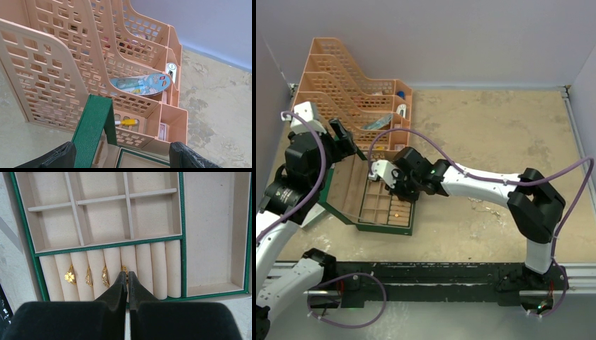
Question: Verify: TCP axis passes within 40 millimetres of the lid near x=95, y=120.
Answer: no

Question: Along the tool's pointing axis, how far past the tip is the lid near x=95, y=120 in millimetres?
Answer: 62 millimetres.

